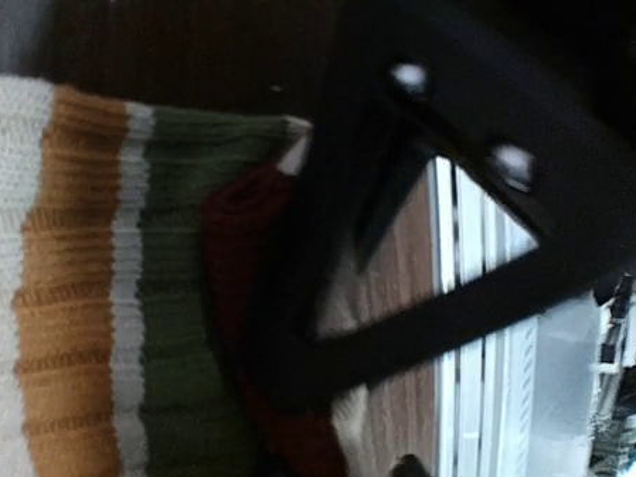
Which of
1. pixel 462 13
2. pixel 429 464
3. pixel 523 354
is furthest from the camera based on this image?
pixel 523 354

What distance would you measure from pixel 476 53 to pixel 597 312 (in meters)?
0.57

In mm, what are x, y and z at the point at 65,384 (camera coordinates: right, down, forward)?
(-40, 23, 66)

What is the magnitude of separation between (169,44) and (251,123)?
0.02 m

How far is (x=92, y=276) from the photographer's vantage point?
71 millimetres

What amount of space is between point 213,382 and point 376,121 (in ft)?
0.19

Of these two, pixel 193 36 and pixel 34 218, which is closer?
pixel 34 218

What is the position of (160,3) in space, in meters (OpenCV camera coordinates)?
(-0.031, -0.046, 0.083)

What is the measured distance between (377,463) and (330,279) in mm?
93

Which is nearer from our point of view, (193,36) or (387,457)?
(193,36)

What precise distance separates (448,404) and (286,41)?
0.506 ft

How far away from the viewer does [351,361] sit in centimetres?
7.8

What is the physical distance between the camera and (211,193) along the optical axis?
0.09 metres

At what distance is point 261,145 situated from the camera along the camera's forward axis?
0.10 m

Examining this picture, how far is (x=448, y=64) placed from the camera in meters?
0.06

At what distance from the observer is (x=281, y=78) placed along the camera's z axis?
0.11m

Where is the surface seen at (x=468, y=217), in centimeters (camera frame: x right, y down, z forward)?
(6.3, -0.9, 19.2)

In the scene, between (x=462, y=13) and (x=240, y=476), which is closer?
(x=462, y=13)

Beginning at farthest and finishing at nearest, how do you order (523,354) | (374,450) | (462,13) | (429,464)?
(523,354) → (429,464) → (374,450) → (462,13)

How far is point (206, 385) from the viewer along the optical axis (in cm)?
8.6

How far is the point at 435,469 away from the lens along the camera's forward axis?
0.604 ft

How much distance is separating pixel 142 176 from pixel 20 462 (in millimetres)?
53

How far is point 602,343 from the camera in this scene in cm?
58.6
